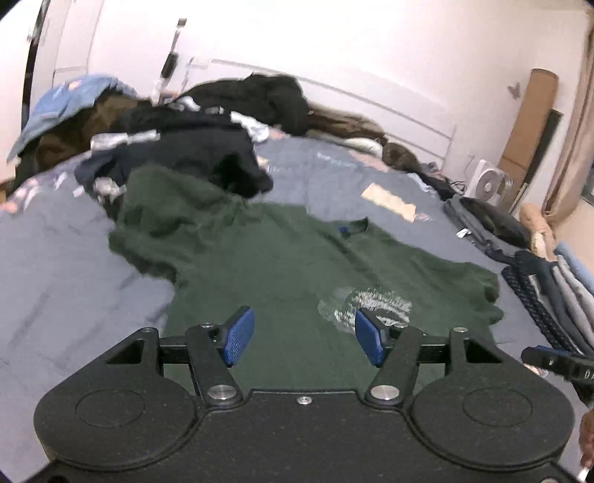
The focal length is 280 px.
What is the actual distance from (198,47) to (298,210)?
5.396 ft

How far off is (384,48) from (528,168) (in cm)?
133.5

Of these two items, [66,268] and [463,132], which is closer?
[66,268]

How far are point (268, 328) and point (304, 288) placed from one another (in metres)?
0.09

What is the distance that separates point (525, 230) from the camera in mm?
774

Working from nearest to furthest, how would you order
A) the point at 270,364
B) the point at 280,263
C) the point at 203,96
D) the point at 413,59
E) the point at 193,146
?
the point at 270,364
the point at 280,263
the point at 193,146
the point at 203,96
the point at 413,59

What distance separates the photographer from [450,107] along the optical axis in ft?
5.35

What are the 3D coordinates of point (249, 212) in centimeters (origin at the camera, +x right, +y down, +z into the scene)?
(-9.4, -5.6, 46.9)

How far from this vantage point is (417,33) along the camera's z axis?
4.488 feet

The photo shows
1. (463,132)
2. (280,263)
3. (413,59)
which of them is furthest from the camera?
(463,132)

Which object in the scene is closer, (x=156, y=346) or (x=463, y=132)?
(x=156, y=346)

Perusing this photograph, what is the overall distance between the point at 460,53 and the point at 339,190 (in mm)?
1715

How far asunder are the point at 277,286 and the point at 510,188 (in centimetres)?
205.1

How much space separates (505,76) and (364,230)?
2.18 metres

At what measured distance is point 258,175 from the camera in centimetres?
58.6

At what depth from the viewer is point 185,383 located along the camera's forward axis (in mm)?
203

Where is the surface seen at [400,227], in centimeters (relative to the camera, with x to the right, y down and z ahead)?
(26.0, -4.9, 72.4)

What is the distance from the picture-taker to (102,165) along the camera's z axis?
0.38 m

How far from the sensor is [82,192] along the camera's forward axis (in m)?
0.39

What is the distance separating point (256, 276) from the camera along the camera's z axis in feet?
1.17

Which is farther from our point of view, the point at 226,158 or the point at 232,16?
the point at 232,16

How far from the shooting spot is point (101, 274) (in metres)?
0.28

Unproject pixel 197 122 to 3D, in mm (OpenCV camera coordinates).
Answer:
(-226, -259, 516)
